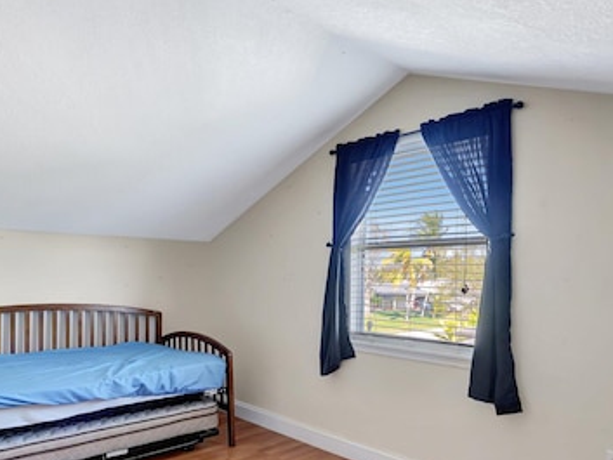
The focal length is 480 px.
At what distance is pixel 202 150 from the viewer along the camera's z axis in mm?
2956

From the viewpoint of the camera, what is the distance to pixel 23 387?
7.35 ft

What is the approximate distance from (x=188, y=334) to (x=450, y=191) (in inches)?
84.5

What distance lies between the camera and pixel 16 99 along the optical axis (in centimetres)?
214

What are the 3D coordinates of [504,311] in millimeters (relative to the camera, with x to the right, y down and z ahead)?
(956, 411, 2380)

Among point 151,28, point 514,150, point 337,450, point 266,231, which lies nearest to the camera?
point 151,28

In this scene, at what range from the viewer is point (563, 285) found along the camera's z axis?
7.51 ft

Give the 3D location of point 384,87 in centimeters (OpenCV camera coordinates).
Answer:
(46, -84, 305)

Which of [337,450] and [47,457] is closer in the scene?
[47,457]

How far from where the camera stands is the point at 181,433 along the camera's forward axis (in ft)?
9.29

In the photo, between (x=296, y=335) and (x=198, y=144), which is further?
(x=296, y=335)

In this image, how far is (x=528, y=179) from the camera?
8.06 ft

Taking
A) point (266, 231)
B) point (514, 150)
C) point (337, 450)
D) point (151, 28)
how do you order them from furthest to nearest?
point (266, 231), point (337, 450), point (514, 150), point (151, 28)

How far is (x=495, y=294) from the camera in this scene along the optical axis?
7.88 feet

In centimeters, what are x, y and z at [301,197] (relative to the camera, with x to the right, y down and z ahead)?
(-5, -22, 353)

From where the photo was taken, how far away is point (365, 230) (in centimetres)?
319

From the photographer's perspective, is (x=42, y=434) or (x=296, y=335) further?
(x=296, y=335)

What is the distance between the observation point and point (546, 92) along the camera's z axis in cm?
245

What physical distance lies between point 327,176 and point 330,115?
0.43 metres

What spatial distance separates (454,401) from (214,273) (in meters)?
2.40

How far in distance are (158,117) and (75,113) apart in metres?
0.41

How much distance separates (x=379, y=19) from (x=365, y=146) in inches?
46.2

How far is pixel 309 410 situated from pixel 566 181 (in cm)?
212
